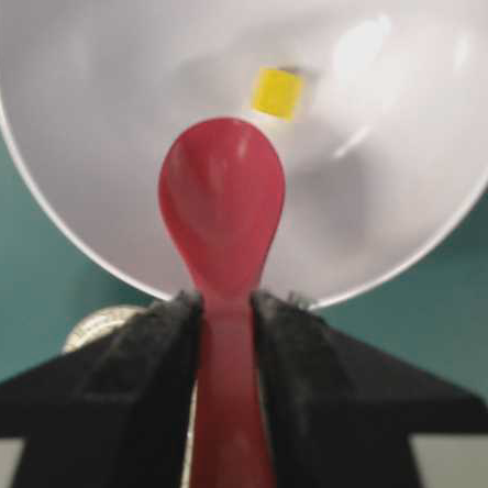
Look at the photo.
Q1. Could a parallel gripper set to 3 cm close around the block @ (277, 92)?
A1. yes

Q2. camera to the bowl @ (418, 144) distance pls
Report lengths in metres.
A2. roughly 0.220 m

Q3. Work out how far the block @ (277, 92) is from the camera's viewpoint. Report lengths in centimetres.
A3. roughly 24.0 cm

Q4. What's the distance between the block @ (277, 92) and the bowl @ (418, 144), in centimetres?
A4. roughly 5.1 cm

